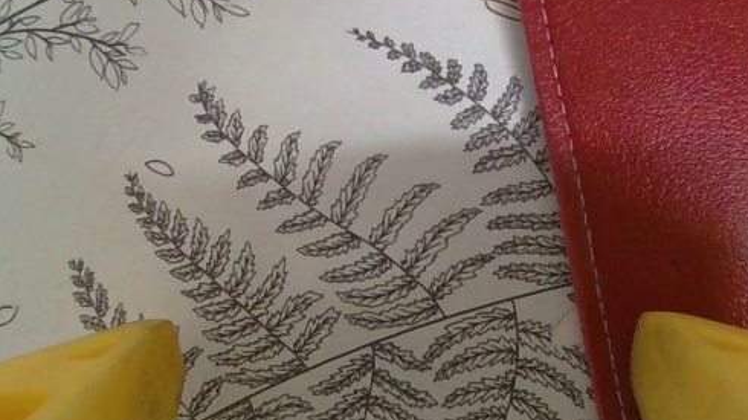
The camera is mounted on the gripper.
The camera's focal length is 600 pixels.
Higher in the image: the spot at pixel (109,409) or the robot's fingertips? The robot's fingertips.
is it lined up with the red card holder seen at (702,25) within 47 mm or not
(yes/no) no
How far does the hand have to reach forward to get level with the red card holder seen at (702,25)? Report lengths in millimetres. Approximately 22 mm.
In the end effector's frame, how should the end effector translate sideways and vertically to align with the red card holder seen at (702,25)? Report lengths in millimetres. Right 47 mm and up 45 mm.
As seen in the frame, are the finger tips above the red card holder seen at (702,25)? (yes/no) No.
